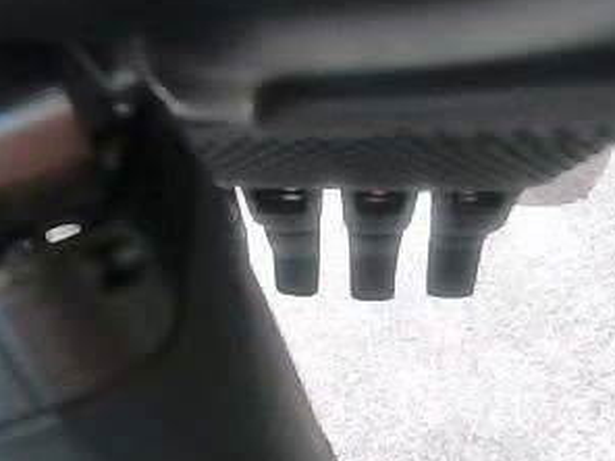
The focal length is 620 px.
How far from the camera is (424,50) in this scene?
0.203 feet

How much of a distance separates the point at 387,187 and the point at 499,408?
444 millimetres

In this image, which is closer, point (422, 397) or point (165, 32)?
point (165, 32)

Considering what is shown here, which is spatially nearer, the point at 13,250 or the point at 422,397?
the point at 13,250

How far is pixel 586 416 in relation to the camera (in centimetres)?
45.9

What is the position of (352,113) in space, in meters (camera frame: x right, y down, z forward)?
(0.005, -0.012, 0.067)

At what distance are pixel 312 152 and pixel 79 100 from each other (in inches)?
1.16

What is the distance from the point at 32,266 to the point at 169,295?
1.3 centimetres

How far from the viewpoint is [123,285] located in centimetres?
6.2

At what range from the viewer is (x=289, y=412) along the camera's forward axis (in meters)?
0.08

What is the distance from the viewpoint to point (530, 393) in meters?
0.48

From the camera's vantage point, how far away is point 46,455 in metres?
0.06

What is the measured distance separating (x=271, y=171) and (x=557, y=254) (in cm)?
51.6

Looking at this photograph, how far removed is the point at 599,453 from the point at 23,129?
48.5cm

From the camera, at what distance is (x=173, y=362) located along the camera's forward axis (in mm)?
67

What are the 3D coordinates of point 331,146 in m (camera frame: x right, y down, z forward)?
(0.003, -0.010, 0.078)

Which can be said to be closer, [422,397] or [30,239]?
[30,239]

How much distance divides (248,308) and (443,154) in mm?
31

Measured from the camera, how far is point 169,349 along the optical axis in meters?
0.07

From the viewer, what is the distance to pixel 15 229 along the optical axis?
60 millimetres

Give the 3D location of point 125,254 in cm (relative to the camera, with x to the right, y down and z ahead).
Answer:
(-1.8, 0.2, 6.2)
